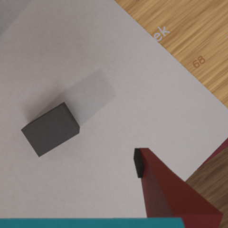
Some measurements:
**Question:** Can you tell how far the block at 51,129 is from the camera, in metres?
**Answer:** 0.213 m

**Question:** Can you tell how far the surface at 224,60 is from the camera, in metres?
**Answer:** 0.248 m

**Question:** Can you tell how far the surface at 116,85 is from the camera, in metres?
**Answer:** 0.240 m

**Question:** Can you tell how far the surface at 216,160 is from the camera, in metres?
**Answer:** 0.750 m

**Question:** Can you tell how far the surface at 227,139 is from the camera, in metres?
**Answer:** 0.260 m

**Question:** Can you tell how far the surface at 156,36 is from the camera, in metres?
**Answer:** 0.238 m

